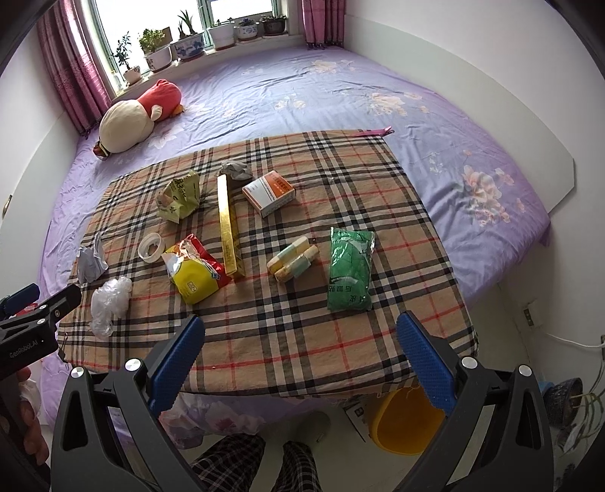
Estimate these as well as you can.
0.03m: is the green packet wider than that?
yes
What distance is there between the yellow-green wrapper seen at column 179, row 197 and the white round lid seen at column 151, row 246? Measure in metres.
Between the yellow-green wrapper and the white round lid, the distance is 0.078m.
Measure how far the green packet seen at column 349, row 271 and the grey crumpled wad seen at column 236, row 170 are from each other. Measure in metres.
As the crow flies, the green packet to the grey crumpled wad is 0.199m.
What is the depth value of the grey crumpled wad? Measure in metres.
The grey crumpled wad lies at roughly 0.295m from the camera.
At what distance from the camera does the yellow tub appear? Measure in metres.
Relative to the camera, the yellow tub sits at a depth of 0.552m.
